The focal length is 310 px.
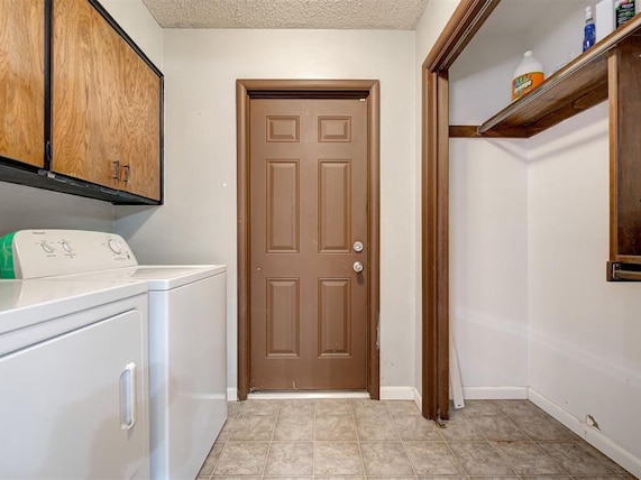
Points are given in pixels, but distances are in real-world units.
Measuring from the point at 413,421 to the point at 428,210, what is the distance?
120 cm

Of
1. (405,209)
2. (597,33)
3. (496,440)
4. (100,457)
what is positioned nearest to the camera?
(100,457)

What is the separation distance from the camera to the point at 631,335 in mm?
1432

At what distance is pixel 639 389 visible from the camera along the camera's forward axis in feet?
4.57

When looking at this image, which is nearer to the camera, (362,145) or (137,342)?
(137,342)

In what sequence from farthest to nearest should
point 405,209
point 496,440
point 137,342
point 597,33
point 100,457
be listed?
1. point 405,209
2. point 496,440
3. point 597,33
4. point 137,342
5. point 100,457

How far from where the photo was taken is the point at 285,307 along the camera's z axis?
207cm

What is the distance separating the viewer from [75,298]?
68 centimetres

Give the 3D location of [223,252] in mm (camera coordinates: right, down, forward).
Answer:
(-638, 85, 1997)

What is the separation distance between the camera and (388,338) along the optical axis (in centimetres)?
203

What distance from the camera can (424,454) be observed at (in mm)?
1496

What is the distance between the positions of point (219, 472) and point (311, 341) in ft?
2.95

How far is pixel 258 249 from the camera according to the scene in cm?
207

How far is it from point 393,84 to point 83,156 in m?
1.78

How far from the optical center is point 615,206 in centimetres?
113

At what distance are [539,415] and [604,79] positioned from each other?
1.79 m

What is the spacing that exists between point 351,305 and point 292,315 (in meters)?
0.41

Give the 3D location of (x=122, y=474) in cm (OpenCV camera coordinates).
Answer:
(-56, 67, 85)

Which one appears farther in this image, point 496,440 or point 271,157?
point 271,157

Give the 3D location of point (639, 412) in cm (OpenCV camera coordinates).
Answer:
(137, 74, 139)

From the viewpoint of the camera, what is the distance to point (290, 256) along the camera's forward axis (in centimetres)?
207

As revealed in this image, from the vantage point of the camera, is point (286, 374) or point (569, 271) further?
point (286, 374)

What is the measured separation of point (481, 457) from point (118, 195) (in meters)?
2.23
